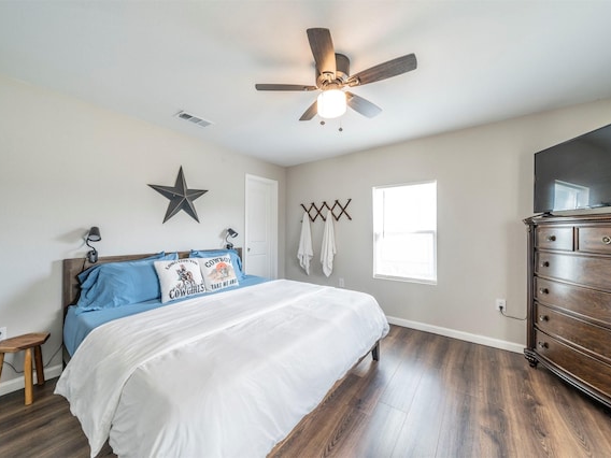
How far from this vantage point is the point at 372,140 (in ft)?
10.9

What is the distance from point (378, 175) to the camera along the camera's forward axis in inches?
141

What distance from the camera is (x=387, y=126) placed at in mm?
2867

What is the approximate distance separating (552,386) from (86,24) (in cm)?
416

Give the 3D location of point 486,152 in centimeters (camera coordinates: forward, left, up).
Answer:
(282, -201, 85)

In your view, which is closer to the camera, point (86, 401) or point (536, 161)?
point (86, 401)

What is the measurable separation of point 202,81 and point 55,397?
2714 millimetres

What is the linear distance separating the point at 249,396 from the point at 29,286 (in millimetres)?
2233

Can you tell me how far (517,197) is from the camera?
266 centimetres

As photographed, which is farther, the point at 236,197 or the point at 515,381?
the point at 236,197

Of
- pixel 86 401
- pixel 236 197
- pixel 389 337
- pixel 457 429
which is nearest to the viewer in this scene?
pixel 86 401

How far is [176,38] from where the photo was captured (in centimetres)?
156

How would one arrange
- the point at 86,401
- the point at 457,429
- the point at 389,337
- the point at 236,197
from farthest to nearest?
the point at 236,197
the point at 389,337
the point at 457,429
the point at 86,401

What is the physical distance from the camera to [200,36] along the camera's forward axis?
5.07 feet

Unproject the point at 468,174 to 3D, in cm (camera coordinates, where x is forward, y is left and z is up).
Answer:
(294, -188, 63)

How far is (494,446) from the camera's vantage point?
1.48 meters

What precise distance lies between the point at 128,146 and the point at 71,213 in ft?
2.80

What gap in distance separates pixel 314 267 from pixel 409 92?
2839 mm

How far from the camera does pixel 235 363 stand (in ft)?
3.83

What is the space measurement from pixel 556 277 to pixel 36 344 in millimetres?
4085

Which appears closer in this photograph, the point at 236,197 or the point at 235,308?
the point at 235,308

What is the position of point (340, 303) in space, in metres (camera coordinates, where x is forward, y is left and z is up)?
(2.07, -0.28, -0.62)

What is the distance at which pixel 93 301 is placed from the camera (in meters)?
2.06
